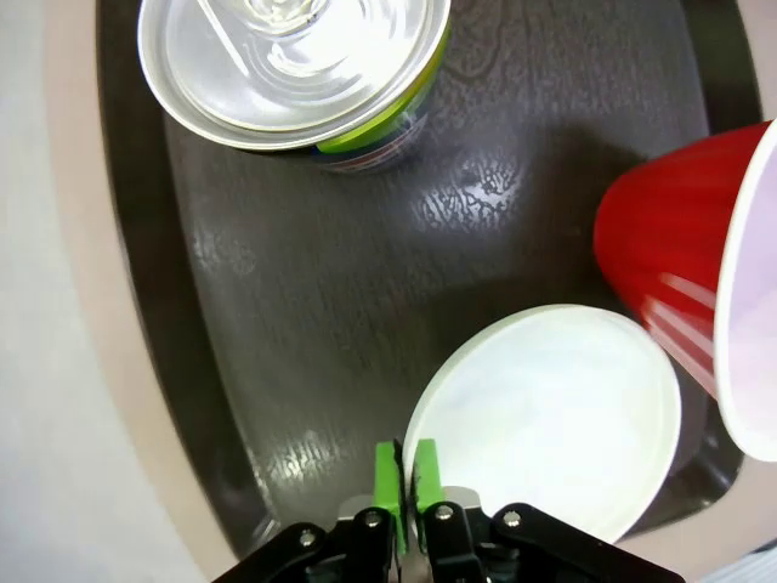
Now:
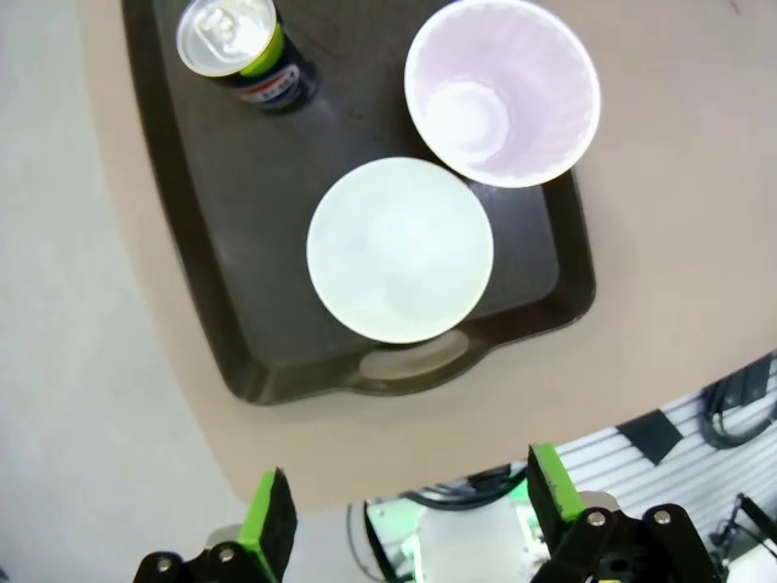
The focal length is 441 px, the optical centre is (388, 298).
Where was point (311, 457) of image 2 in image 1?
out of view
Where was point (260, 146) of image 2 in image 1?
[313, 222]
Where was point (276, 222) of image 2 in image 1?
[328, 355]
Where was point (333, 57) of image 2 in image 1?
[462, 81]
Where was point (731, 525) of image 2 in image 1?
out of view
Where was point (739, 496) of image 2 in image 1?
out of view
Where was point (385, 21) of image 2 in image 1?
[556, 35]
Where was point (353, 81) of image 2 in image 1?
[494, 133]
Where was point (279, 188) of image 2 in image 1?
[340, 301]
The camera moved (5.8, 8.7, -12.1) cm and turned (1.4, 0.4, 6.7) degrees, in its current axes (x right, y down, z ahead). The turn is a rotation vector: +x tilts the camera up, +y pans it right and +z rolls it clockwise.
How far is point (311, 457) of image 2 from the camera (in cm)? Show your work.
Same point in image 1: out of view, so can't triangulate
Depth by eye ≈ 35.9 cm
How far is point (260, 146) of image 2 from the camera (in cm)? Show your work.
Same point in image 1: (313, 222)
Lens distortion: too large to triangulate
Depth by eye ≈ 29.7 cm
